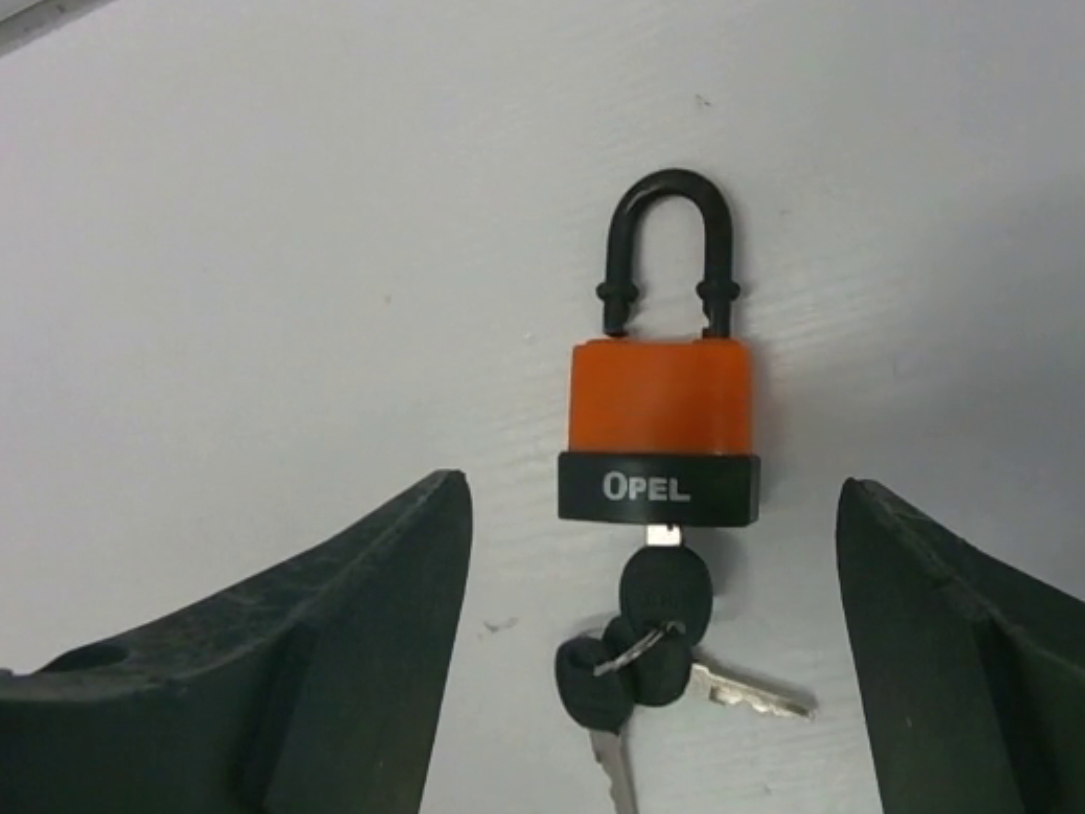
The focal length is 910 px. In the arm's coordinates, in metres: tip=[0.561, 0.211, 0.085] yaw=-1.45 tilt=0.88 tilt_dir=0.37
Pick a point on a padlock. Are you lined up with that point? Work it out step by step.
Padlock: pixel (659, 465)
Where the gripper would land, going straight down: (721, 459)
Offset right in the image ≈ -0.013 m
Offset up in the image ≈ -0.001 m
Image right, in the arm's axes = (cos(yaw), sin(yaw)) = (cos(-1.45), sin(-1.45)) = (0.121, -0.993)
Image up, in the arm's axes = (-sin(yaw), cos(yaw)) = (0.993, 0.121)
Move = offset right × image right + offset up × image up = -0.013 × (0.121, -0.993) + (-0.001) × (0.993, 0.121) = (-0.003, 0.013) m
Goal = tip + move = (0.561, 0.211) + (-0.003, 0.013) = (0.558, 0.224) m
Length of the move = √((-0.003)² + 0.013²) = 0.013 m
Lined up (within 0.02 m)? 0.013 < 0.02, so yes
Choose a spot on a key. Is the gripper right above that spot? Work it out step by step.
Key: pixel (592, 695)
Where the gripper would land, going straight down: (721, 459)
Offset right in the image ≈ -0.035 m
Offset up in the image ≈ -0.062 m
Image right, in the arm's axes = (cos(yaw), sin(yaw)) = (cos(-1.45), sin(-1.45)) = (0.121, -0.993)
Image up, in the arm's axes = (-sin(yaw), cos(yaw)) = (0.993, 0.121)
Move = offset right × image right + offset up × image up = -0.035 × (0.121, -0.993) + (-0.062) × (0.993, 0.121) = (-0.066, 0.027) m
Goal = tip + move = (0.561, 0.211) + (-0.066, 0.027) = (0.495, 0.238) m
Length of the move = √((-0.066)² + 0.027²) = 0.071 m
Lined up (within 0.02 m)? 0.071 ≥ 0.02, so no
